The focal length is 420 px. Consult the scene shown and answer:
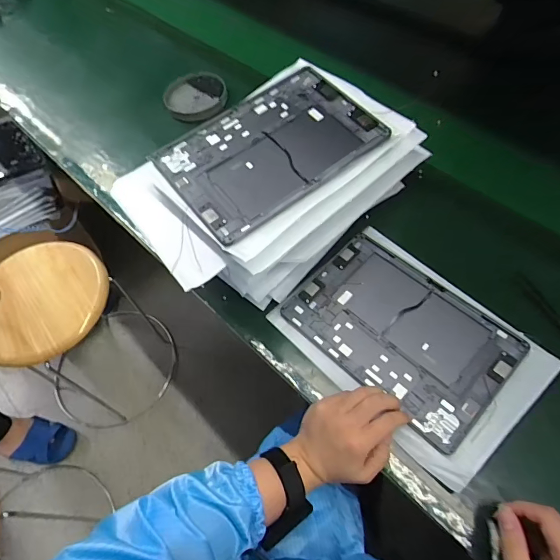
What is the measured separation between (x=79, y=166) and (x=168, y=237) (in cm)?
36.9

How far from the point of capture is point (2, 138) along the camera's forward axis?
1.321 meters

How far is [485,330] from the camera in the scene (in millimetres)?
509

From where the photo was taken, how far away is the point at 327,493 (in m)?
0.532

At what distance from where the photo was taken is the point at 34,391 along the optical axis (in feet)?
4.097

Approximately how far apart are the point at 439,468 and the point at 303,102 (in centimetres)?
46.9

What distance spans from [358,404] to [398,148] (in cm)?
31.2

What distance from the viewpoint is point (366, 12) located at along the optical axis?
117.9cm

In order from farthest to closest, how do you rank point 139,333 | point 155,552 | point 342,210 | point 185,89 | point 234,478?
point 139,333 → point 185,89 → point 342,210 → point 234,478 → point 155,552

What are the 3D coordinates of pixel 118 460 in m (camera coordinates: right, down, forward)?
(-0.443, 0.496, 1.143)

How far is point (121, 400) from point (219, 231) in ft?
3.331

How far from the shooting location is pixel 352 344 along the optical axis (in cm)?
51.5

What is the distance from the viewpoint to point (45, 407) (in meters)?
1.227

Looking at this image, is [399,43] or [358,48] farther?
[358,48]

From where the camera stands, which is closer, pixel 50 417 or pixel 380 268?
pixel 380 268

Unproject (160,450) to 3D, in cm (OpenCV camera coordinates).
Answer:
(-32.7, 46.8, 114.2)

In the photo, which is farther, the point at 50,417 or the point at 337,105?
the point at 50,417

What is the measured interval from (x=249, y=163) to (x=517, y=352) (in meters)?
0.390

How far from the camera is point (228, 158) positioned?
1.693 feet

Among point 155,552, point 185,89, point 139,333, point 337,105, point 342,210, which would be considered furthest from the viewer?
point 139,333

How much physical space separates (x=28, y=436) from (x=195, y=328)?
1.762 ft

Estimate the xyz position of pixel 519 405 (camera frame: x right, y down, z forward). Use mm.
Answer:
(294, 155, 511)

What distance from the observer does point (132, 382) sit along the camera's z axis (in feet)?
4.232
